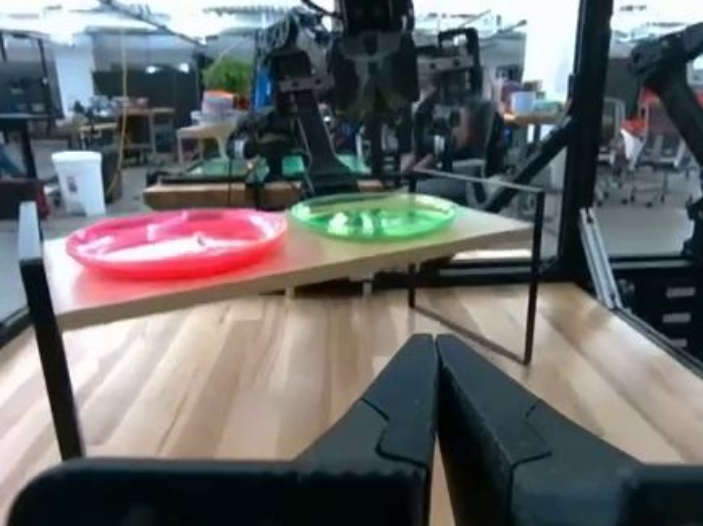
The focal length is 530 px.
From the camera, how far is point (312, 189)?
2.269 ft

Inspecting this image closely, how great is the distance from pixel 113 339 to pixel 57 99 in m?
5.470

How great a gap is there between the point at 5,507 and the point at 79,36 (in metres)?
5.702

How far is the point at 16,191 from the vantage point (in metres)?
4.844

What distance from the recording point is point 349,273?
391 mm

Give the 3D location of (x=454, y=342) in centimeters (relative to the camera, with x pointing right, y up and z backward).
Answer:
(2.0, -1.5, -9.9)

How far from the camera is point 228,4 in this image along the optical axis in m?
5.022

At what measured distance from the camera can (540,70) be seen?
4731mm

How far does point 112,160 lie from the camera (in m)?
5.366

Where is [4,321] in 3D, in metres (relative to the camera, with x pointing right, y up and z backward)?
(-0.403, -0.069, -0.635)

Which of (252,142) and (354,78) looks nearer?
(354,78)

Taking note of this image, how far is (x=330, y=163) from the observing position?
70.9 cm

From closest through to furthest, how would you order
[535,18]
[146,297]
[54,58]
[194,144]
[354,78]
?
[146,297]
[354,78]
[194,144]
[535,18]
[54,58]

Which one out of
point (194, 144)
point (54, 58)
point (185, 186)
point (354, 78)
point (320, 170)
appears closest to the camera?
point (354, 78)

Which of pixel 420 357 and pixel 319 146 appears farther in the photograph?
pixel 319 146

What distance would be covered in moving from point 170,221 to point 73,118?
554.7 cm

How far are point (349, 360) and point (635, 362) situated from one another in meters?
0.298

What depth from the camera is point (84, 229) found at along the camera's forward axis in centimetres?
41.0

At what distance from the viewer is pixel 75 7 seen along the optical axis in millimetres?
4982

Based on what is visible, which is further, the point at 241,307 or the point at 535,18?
the point at 535,18

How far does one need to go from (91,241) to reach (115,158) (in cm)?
546.6

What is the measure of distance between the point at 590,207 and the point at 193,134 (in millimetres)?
1752

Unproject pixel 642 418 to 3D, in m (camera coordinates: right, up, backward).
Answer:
(0.249, -0.134, -0.426)
